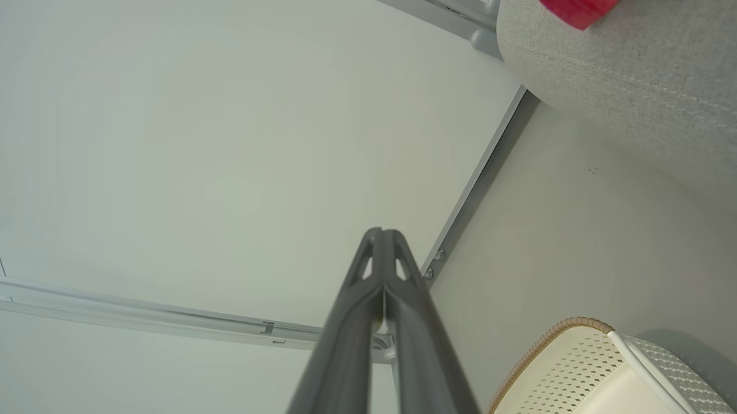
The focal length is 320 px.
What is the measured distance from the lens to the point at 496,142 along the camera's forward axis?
81.1 centimetres

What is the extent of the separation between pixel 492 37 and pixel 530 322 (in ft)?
1.985

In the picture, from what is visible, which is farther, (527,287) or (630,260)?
(527,287)

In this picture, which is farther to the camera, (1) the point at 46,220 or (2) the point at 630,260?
(1) the point at 46,220

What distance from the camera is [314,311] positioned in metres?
1.075

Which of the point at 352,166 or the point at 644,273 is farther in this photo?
the point at 352,166

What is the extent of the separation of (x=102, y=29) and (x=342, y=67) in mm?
478

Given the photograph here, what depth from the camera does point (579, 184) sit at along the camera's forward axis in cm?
62.5

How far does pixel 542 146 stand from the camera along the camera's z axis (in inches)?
29.25

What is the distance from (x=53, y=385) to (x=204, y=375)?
0.328m

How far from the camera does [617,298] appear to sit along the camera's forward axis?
50.3cm

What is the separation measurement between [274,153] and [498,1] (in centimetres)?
58.5

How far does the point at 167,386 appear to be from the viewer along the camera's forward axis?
774 mm

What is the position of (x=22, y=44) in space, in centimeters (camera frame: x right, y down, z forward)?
(-69.9, -32.9, 61.9)

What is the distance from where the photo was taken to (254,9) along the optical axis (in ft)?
2.062

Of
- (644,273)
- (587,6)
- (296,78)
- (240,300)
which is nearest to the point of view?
(587,6)

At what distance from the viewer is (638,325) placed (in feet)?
1.516

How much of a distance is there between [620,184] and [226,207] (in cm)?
86.0

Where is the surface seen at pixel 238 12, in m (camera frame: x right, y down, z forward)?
(-0.256, -0.381, 0.630)

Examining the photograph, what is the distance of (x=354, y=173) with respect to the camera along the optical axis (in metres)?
0.824

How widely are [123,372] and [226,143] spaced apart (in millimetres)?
623

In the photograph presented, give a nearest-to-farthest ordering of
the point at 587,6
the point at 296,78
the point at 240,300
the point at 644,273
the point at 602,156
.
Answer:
the point at 587,6, the point at 644,273, the point at 602,156, the point at 296,78, the point at 240,300

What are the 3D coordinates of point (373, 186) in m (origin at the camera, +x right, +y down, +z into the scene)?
(0.013, -0.052, 0.849)
